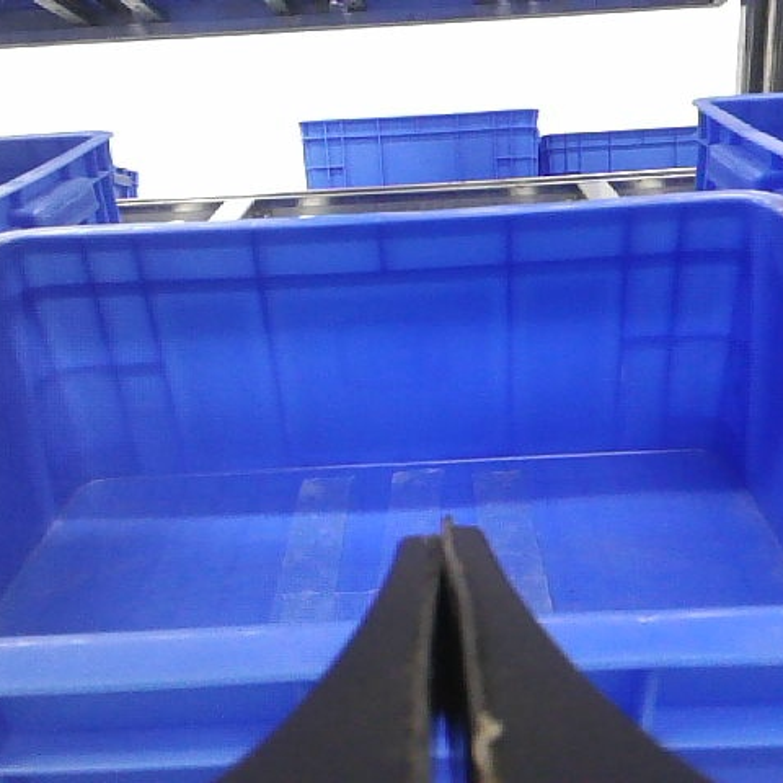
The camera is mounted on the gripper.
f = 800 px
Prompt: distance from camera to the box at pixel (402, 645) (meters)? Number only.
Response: 0.083

